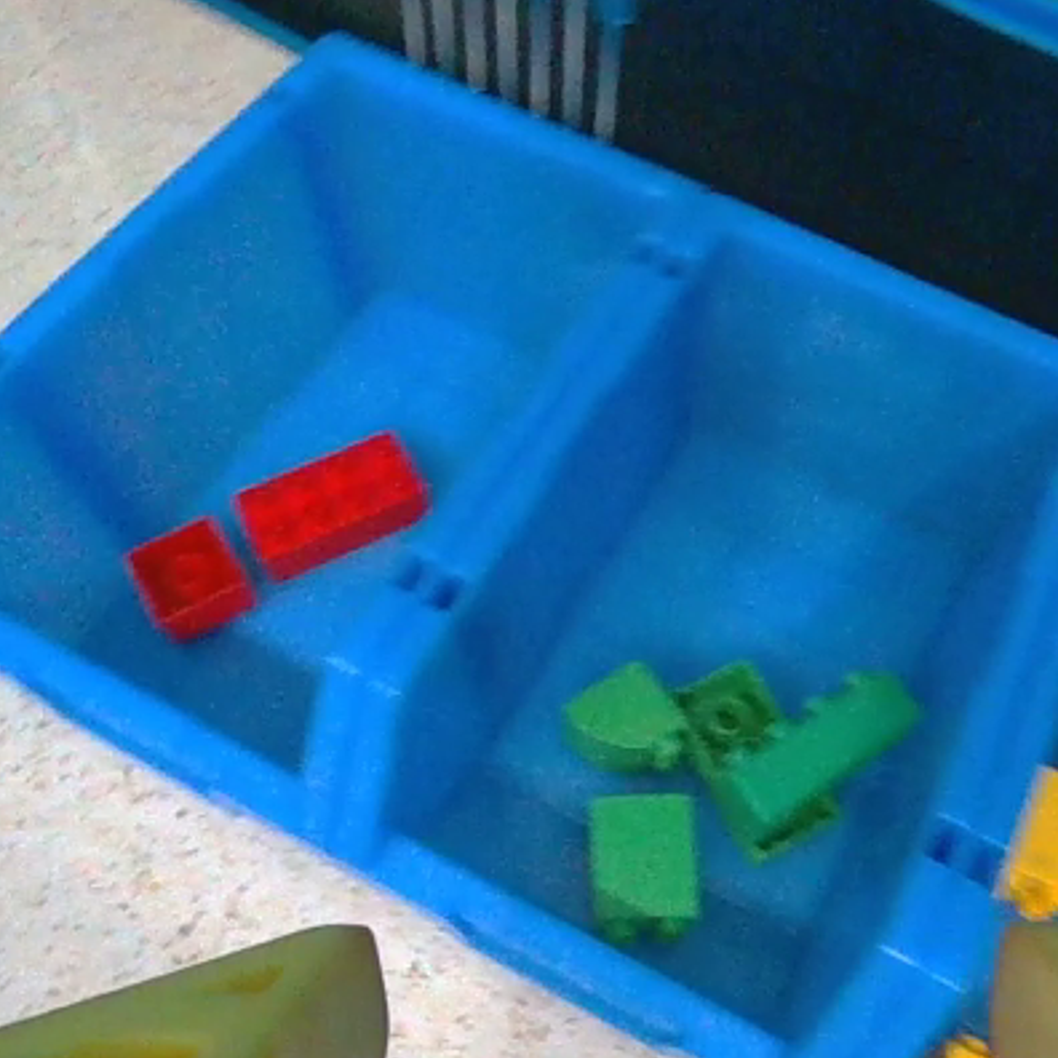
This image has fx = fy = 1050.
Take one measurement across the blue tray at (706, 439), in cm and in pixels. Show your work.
Physical size ≈ 24.2 cm
Opposite edges: (592, 1007), (912, 284)
Size in the image = √((912 - 592)² + (1007 - 284)²) = 791 px
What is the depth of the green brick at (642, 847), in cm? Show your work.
Physical size ≈ 4.2 cm
Opposite edges: (639, 794), (648, 933)
Size in the image = √((648 - 639)² + (933 - 794)²) = 139 px
Depth = focal length × physical size / size in the image = 1050 × 4.2 / 139 = 31.7 cm
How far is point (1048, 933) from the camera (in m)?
0.09
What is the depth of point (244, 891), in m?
0.34
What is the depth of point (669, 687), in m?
0.39
